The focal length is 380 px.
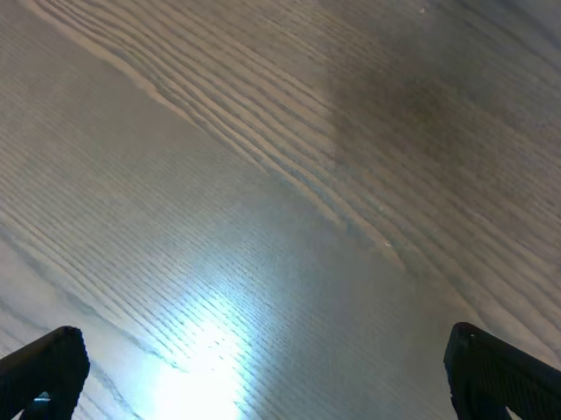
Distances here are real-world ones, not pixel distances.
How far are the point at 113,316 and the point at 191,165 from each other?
155 mm

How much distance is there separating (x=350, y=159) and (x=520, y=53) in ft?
0.519

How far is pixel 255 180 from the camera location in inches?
12.86

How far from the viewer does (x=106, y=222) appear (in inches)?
13.19

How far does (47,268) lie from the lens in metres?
0.339

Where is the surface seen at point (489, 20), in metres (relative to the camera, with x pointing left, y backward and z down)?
(-0.168, -0.315, -0.154)

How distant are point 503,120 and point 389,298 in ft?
0.557

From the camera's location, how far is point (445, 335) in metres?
0.317

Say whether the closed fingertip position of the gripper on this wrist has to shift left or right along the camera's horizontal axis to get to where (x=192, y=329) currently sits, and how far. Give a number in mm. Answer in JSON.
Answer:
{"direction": "left", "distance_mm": 71}

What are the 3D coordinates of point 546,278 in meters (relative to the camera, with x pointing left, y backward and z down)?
(-0.211, -0.313, 0.054)

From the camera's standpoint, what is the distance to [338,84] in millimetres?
322

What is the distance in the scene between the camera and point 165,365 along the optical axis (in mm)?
332

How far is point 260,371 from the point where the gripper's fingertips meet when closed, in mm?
255

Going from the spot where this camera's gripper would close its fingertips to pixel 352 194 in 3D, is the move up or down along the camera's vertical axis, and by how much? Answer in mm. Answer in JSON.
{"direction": "up", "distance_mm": 47}

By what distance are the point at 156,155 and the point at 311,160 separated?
0.450ft

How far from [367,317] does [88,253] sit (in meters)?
0.254

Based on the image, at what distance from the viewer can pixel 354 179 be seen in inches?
12.66

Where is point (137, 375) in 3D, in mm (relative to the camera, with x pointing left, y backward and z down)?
(130, -334, 150)

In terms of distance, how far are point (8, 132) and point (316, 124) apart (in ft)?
0.944

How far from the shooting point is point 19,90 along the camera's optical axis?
34.1 centimetres

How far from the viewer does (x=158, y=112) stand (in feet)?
1.089

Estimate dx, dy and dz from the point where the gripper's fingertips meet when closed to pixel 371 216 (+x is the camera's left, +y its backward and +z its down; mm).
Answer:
(-82, -226, -29)
